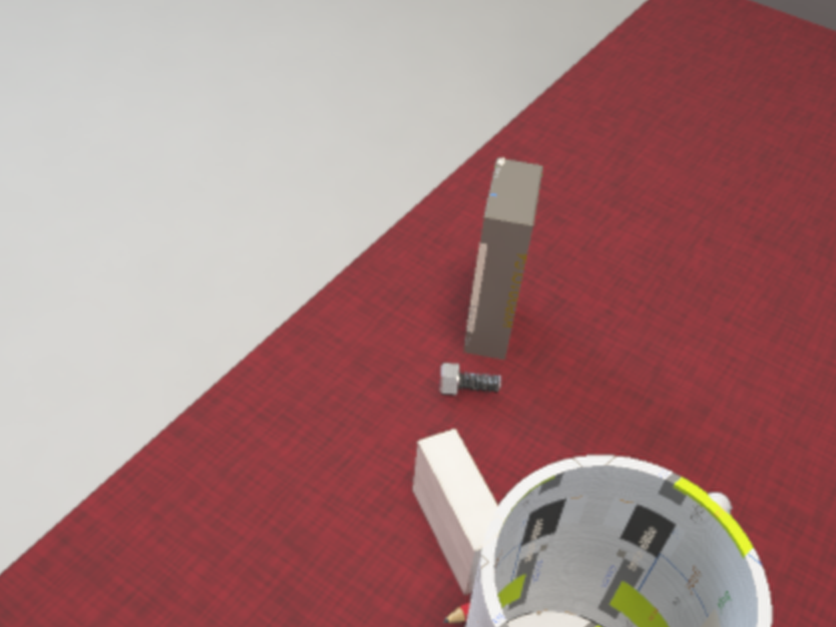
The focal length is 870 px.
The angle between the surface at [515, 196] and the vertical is 90°.
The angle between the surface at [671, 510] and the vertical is 0°.
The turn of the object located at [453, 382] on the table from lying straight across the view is 4°.
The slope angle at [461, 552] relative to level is 90°.
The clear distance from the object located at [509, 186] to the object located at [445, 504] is 8.3 cm.
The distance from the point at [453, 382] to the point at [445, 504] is 9.0 cm.
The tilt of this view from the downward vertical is 44°.
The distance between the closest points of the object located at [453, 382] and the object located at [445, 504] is 4.8 cm.
